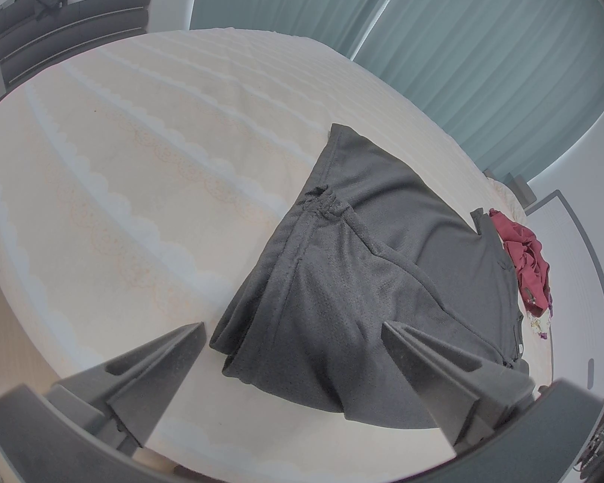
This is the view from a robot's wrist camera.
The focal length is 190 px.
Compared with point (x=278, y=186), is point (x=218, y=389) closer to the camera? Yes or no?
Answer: Yes
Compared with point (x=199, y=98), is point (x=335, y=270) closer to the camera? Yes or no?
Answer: Yes
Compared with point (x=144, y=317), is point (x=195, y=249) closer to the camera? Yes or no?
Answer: No
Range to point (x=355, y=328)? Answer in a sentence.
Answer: The distance between the camera and point (x=355, y=328) comes out to 122 millimeters.
